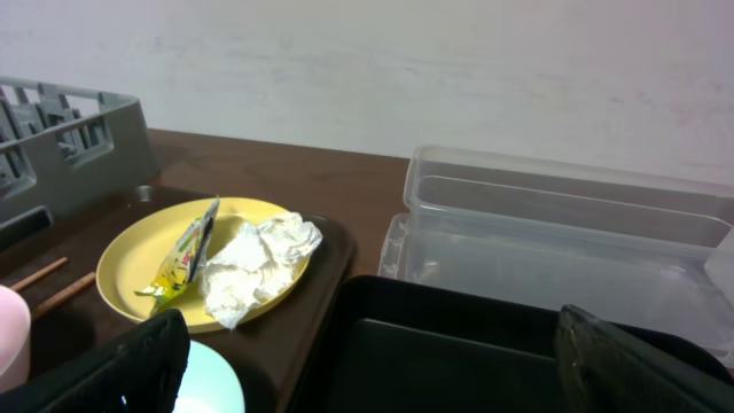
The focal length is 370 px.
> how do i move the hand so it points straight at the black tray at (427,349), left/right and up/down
right 1.9 inches and down 6.1 inches
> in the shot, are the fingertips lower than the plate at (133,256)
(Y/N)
Y
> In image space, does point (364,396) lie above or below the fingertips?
below
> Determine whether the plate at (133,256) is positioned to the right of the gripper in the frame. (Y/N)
N
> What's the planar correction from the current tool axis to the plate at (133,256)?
left 8.6 inches and down 4.7 inches
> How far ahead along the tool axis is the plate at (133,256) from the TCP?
8.8 inches
